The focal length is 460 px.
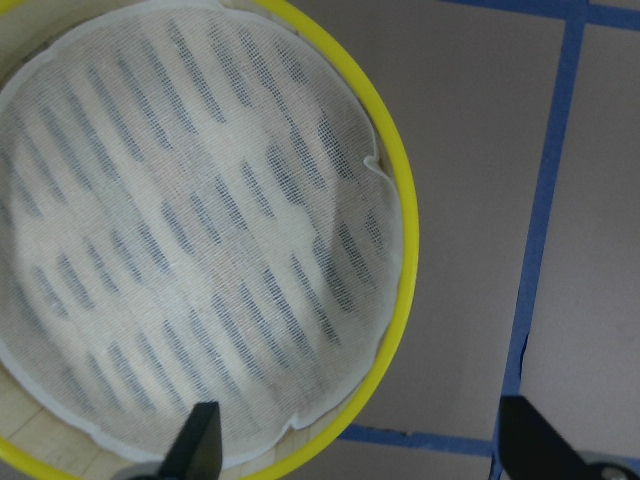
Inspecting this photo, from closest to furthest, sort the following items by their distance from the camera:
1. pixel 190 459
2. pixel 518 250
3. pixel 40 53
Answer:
1. pixel 190 459
2. pixel 40 53
3. pixel 518 250

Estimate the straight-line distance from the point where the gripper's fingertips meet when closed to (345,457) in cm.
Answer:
12.2

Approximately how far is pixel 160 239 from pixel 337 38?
0.134 metres

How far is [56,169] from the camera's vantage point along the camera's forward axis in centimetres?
21.9

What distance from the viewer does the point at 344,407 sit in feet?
0.674

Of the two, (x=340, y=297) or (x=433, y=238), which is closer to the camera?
(x=340, y=297)

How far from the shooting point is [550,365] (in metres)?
0.258

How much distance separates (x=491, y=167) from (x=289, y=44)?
120mm

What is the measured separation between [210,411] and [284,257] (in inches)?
3.92

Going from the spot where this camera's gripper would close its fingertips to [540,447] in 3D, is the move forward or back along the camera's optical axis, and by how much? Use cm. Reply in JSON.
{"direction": "back", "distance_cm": 4.2}

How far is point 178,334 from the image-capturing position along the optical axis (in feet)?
0.752

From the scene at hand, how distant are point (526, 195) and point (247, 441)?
190 mm

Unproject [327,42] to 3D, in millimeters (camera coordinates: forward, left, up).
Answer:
(179, -1, 75)

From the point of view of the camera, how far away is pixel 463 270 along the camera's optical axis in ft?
0.820

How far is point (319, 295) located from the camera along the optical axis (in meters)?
0.228

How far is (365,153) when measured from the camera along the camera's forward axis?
0.710ft

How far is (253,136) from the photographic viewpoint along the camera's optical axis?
219mm

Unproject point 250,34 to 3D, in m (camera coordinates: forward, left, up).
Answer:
(0.210, 0.034, 0.092)

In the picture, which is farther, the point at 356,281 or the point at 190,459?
the point at 356,281

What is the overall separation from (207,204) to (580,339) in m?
0.214

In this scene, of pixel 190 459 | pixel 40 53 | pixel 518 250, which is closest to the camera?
pixel 190 459

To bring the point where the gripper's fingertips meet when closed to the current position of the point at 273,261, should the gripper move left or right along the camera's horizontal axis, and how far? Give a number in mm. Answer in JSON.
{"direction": "left", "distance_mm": 37}

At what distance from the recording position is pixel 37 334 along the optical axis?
228 mm

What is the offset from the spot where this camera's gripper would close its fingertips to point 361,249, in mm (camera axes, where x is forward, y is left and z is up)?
(64, -6, 54)

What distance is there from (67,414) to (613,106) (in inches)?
12.59

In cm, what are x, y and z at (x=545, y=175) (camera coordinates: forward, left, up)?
(24.4, -11.6, 3.2)
